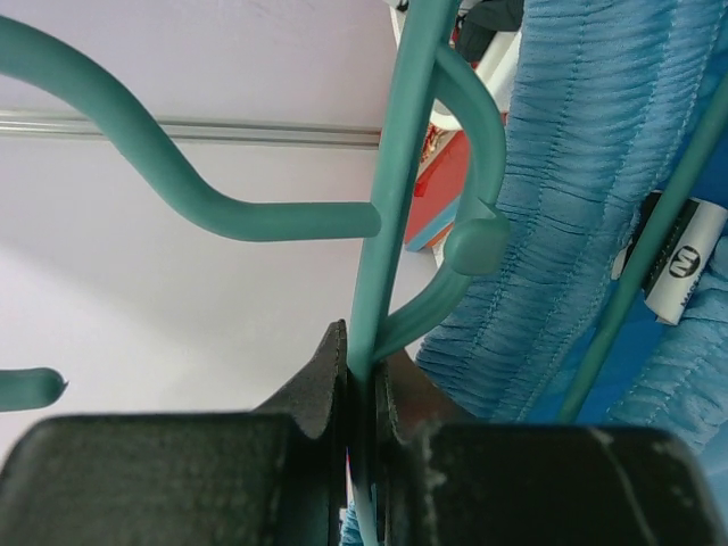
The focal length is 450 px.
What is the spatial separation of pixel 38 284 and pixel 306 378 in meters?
0.63

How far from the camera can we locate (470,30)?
1.297 ft

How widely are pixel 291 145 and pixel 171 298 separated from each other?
1.072 feet

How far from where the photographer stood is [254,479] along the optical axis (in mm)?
32

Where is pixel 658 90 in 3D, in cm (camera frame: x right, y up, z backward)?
(9.4, 6.0, -14.4)

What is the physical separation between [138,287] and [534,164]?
0.58 meters

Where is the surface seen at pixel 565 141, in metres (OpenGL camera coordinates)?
(0.067, 0.046, -0.153)

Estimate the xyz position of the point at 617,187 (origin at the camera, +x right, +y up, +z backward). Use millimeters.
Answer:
(89, 32, -160)

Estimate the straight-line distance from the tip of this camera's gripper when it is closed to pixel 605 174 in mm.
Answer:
101

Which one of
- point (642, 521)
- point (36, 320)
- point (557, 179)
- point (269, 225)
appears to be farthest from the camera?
point (36, 320)

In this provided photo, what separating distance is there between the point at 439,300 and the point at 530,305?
85 millimetres

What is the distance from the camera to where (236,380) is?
0.59 metres

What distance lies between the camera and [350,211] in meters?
0.09

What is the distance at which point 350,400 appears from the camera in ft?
0.27

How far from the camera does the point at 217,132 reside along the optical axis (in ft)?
2.34

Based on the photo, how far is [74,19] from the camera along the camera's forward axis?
0.53 m

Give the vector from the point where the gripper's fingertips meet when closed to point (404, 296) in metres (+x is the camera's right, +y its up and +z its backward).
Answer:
(0.056, -0.016, -0.569)

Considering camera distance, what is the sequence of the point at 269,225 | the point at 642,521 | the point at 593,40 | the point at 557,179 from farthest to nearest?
the point at 557,179 > the point at 593,40 > the point at 269,225 > the point at 642,521

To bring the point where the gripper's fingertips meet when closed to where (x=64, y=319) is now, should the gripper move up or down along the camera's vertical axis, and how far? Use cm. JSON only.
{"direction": "down", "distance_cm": 3.8}

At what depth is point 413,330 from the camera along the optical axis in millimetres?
104

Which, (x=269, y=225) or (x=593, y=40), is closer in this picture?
(x=269, y=225)

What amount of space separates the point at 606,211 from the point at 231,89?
0.64 metres

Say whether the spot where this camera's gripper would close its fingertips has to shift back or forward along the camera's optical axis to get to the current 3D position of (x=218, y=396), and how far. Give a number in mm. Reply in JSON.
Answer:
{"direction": "forward", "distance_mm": 429}

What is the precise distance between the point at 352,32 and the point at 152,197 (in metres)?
0.37

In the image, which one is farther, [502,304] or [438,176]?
[438,176]

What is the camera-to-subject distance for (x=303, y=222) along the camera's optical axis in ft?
0.28

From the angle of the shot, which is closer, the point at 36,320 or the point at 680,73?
the point at 680,73
